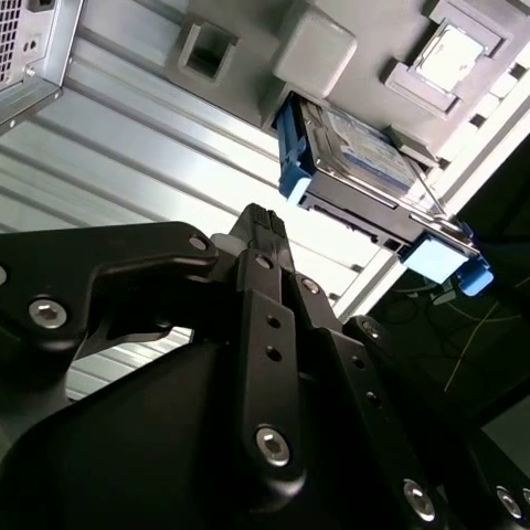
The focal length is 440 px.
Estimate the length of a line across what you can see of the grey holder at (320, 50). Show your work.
Physical span ≈ 23.4 cm
Edge pixels: (173, 81), (495, 81)
Apparent span = 495 - 173 = 322 px
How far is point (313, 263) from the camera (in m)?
0.42
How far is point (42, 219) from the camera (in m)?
0.41
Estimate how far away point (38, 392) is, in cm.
7.1
